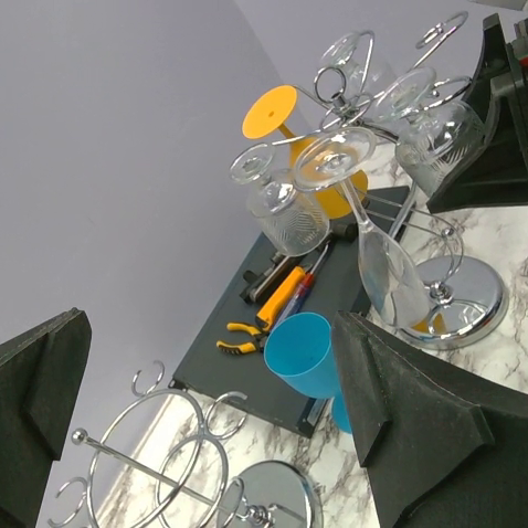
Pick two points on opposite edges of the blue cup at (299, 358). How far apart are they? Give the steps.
Physical span ~ 9.0 cm
Edges: (293, 316), (305, 394)
Apparent span = sqrt((305 - 293)**2 + (394 - 316)**2) = 79 px
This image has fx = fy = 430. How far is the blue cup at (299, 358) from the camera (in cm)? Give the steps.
Depth = focal length * physical span / apparent span = 430 * 9.0 / 79 = 49.0 cm
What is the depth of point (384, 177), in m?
0.851
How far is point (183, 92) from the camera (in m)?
0.808
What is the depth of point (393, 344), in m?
0.110
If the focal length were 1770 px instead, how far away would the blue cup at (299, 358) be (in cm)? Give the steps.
Depth = focal length * physical span / apparent span = 1770 * 9.0 / 79 = 201.6 cm
